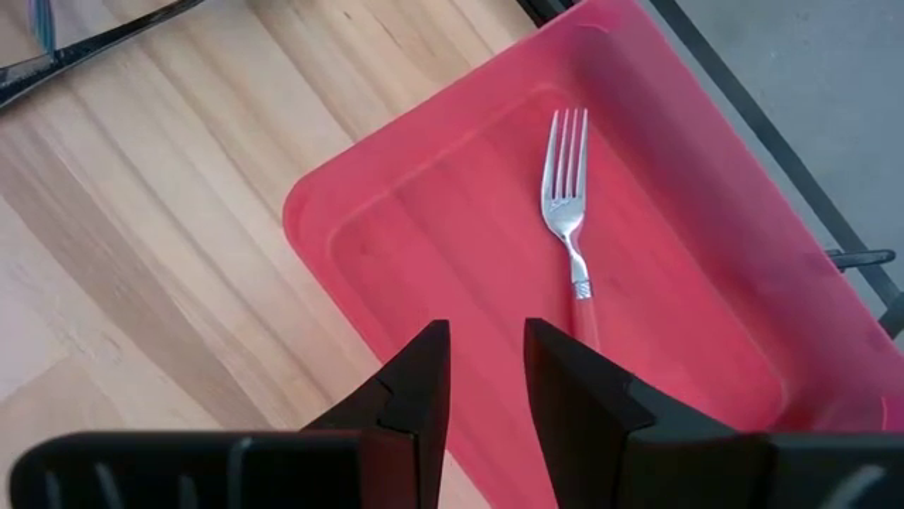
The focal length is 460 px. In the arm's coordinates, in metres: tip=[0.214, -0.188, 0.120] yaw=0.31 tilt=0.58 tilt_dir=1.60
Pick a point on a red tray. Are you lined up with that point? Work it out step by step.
Red tray: at (739, 325)
Where the gripper would land: (426, 341)
Gap right in the picture ≈ 0.182 m
Gap up in the picture ≈ 0.009 m
Picture right, in the arm's axes = (cos(yaw), sin(yaw)) = (cos(0.31), sin(0.31)) = (0.952, 0.305)
Picture up, in the arm's axes = (-sin(yaw), cos(yaw)) = (-0.305, 0.952)
Move = gap right × picture right + gap up × picture up = 0.182 × (0.952, 0.305) + 0.009 × (-0.305, 0.952) = (0.171, 0.064) m
New position = tip + move = (0.214, -0.188) + (0.171, 0.064) = (0.385, -0.124) m
Distance to move = √(0.171² + 0.064²) = 0.183 m
Lined up (within 0.02 m)? 0.183 ≥ 0.02, so no
